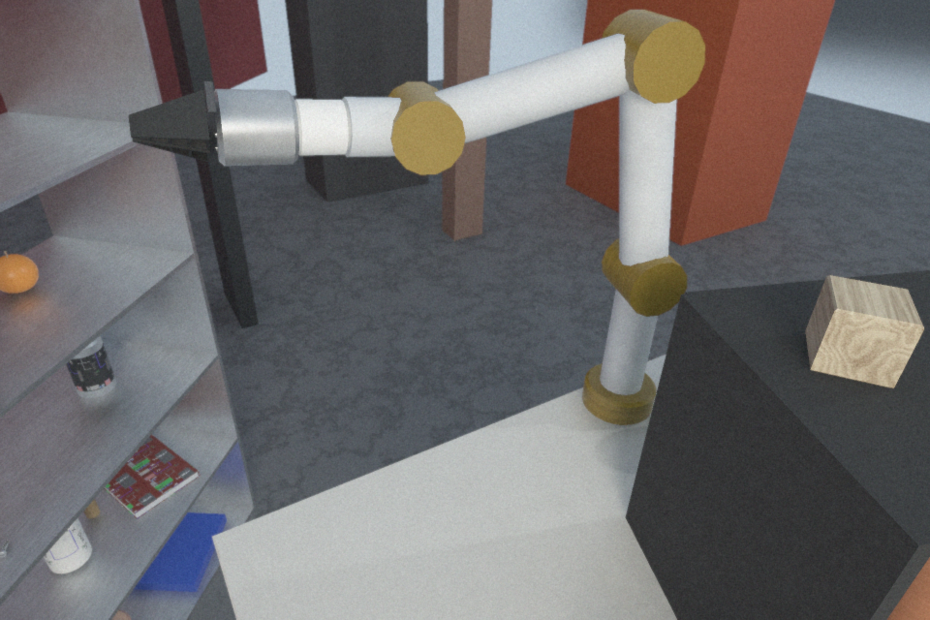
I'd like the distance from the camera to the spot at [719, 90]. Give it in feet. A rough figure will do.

8

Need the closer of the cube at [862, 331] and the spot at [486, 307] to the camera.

cube at [862, 331]

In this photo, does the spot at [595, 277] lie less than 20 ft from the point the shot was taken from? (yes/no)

Yes

